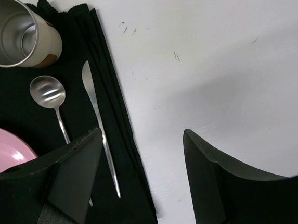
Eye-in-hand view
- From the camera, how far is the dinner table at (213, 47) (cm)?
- About 30.7cm.
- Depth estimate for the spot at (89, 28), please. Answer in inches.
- Approximately 11.9in.
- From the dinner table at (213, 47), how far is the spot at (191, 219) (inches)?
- approx 10.7in
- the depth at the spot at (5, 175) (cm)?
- Roughly 6.6cm from the viewpoint.
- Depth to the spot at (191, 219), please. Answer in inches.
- 12.9in or so.
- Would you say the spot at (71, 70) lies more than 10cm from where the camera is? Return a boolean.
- true
